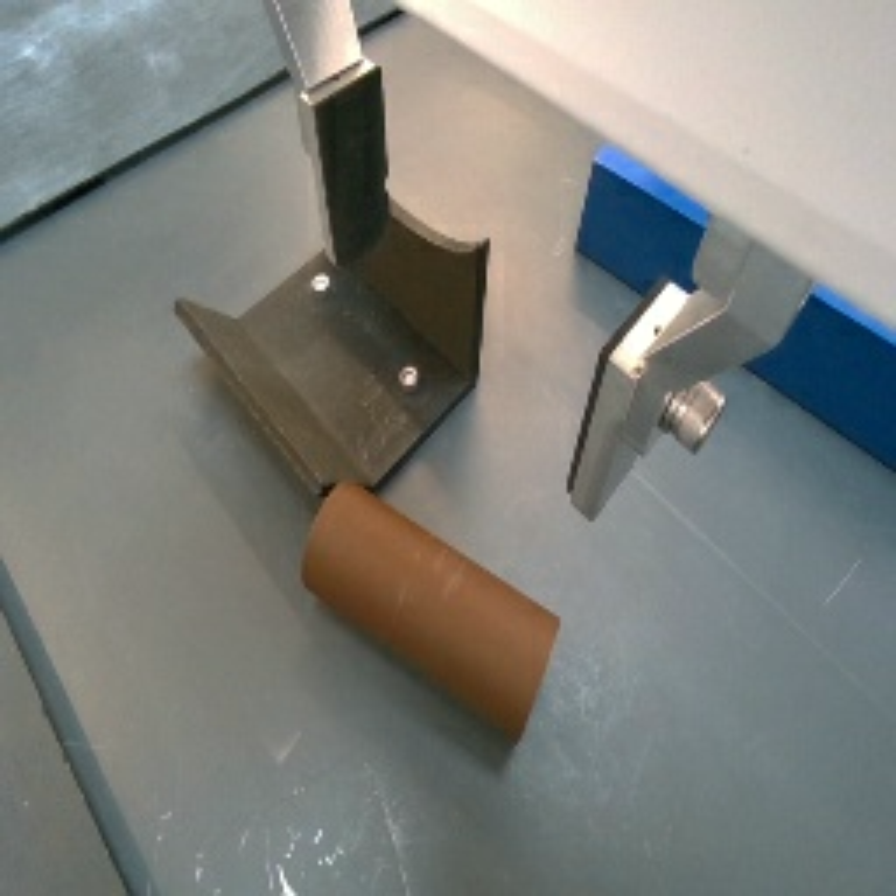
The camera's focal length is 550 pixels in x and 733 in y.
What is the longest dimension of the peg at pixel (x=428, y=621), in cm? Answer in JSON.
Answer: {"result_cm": 9.9}
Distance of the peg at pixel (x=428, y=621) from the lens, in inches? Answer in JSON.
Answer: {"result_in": 8.1}
